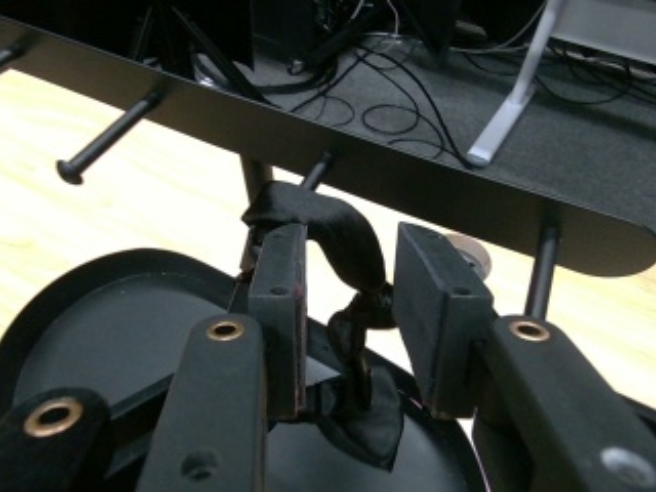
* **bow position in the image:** (343, 232)
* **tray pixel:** (87, 329)
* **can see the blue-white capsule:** nope
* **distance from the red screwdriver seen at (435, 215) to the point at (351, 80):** not visible
